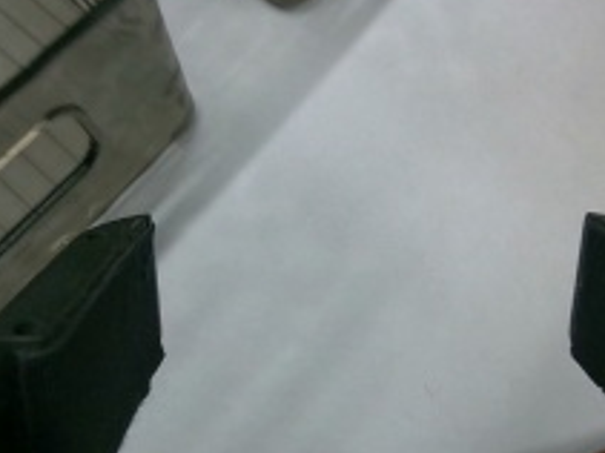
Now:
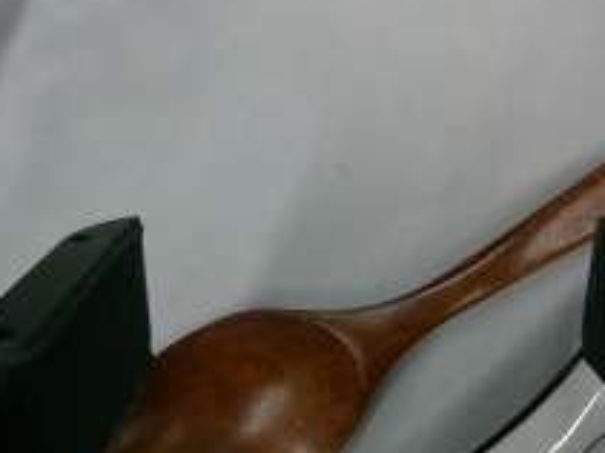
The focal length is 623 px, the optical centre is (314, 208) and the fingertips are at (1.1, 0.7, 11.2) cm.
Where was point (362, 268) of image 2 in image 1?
out of view
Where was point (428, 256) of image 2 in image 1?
out of view
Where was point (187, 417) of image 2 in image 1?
out of view
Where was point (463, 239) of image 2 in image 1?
out of view
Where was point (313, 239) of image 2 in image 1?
[397, 439]
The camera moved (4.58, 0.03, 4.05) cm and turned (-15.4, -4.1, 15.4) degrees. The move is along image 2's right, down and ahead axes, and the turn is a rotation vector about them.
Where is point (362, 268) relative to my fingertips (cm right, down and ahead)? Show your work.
Match in image 1: out of view, so can't triangulate
Estimated depth ≈ 14.0 cm
Right of the camera = (x - centre x) * depth / focal length = (362 - 314) * 14.0 / 623 = 1.1 cm
Down from the camera = (y - centre y) * depth / focal length = (268 - 208) * 14.0 / 623 = 1.3 cm
From the fingertips = (right, down, depth) - fingertips = (1.1, 1.3, 14.0) - (1.1, 0.7, 11.2) = (0.0, 0.6, 2.8) cm
Between the fingers? no
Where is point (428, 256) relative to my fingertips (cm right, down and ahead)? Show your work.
Match in image 1: out of view, so can't triangulate
Estimated depth ≈ 13.8 cm
Right of the camera = (x - centre x) * depth / focal length = (428 - 314) * 13.8 / 623 = 2.5 cm
Down from the camera = (y - centre y) * depth / focal length = (256 - 208) * 13.8 / 623 = 1.1 cm
From the fingertips = (right, down, depth) - fingertips = (2.5, 1.1, 13.8) - (1.1, 0.7, 11.2) = (1.4, 0.4, 2.6) cm
Between the fingers? no
